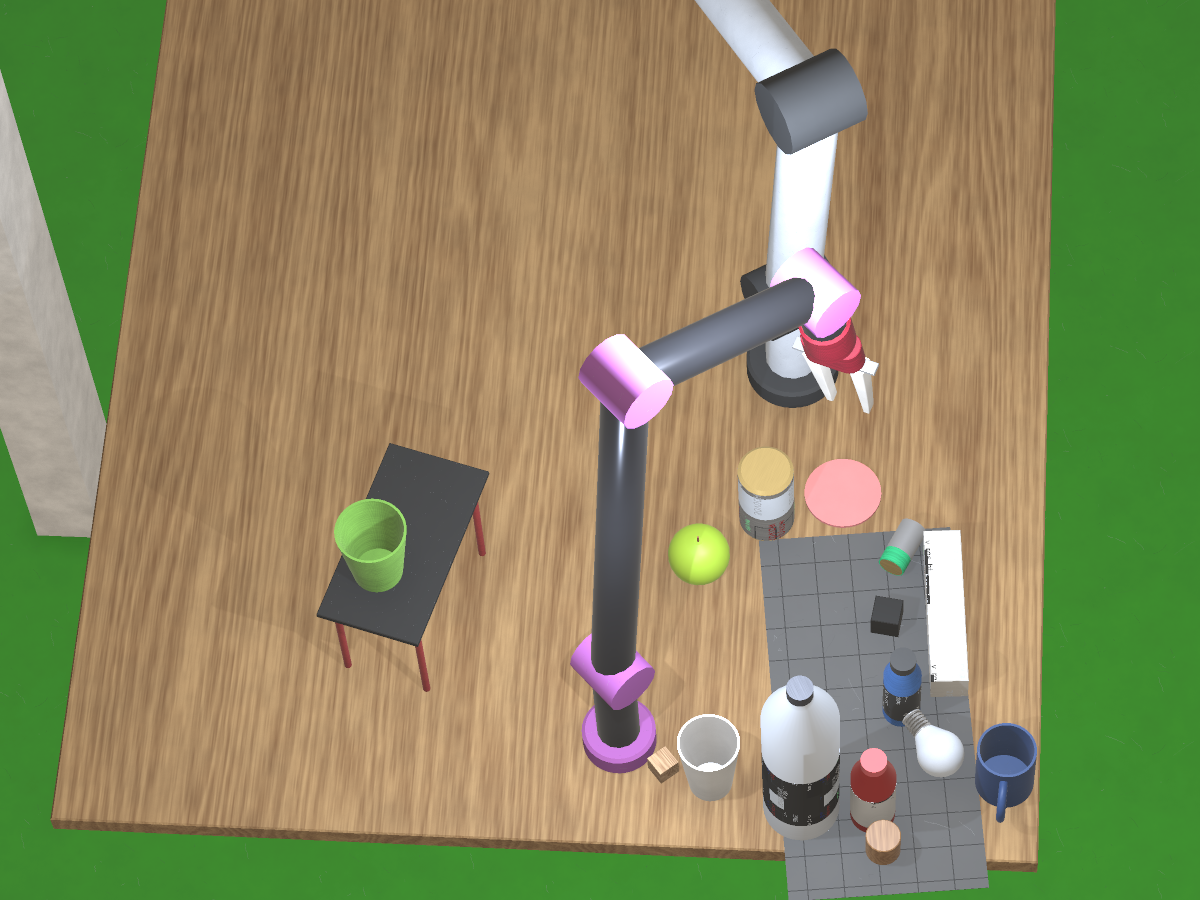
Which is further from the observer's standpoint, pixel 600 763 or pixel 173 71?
pixel 173 71

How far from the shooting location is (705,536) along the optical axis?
504.3 cm

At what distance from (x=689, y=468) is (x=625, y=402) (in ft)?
2.897

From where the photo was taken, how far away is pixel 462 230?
5342 millimetres

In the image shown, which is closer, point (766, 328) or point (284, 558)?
point (766, 328)

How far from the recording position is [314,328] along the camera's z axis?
5.283 m

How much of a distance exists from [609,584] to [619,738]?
1.182 ft

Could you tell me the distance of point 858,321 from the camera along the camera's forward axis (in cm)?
525.2

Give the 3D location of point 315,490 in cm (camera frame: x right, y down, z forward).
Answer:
(-34.4, 4.9, 517.3)

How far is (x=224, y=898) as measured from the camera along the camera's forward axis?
5.832 metres

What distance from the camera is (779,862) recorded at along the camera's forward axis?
19.094 ft

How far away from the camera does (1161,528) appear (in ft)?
19.817

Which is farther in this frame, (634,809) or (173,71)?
(173,71)

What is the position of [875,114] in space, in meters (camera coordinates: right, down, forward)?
(0.347, -0.423, 5.398)

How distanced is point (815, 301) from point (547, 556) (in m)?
0.761

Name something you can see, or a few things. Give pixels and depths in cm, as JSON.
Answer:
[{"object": "cup", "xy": [372, 543], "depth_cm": 492.4}]

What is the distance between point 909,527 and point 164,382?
93.6 cm

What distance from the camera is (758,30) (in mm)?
4691
